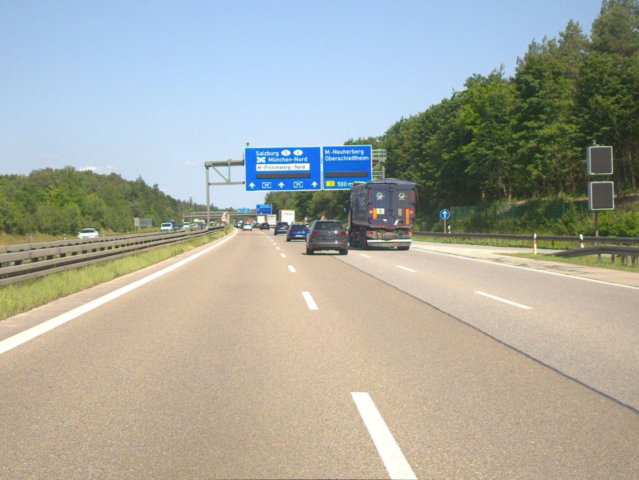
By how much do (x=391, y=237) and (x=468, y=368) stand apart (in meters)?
58.1

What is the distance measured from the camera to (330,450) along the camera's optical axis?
905 cm

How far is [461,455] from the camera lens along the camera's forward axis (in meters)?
8.88

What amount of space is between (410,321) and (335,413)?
9.80 metres

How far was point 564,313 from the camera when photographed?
22.2 metres

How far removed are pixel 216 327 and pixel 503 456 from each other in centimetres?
1058

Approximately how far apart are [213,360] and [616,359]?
4.39 meters

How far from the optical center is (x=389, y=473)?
8229 millimetres

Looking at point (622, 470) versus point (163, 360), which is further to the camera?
point (163, 360)

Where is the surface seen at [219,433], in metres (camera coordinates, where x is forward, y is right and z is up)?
(9.80, -0.72, -1.37)

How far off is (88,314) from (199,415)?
37.2 ft

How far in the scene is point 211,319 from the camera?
20.7 metres

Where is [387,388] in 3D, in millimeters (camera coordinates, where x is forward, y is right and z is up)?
(12400, 612, -1334)

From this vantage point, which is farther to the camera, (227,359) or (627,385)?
(227,359)

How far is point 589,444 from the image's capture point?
30.6 feet

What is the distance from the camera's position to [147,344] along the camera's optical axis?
54.1 ft

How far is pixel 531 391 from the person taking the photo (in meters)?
12.3

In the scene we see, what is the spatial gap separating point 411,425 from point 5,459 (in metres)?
3.10

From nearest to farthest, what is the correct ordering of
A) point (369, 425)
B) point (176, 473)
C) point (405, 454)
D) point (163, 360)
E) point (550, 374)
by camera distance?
point (176, 473) → point (405, 454) → point (369, 425) → point (550, 374) → point (163, 360)

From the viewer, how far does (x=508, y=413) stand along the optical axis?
427 inches

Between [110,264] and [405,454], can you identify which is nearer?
[405,454]

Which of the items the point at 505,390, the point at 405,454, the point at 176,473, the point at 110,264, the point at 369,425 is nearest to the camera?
the point at 176,473

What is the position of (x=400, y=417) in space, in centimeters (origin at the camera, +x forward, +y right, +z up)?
(1068, 63, -137)
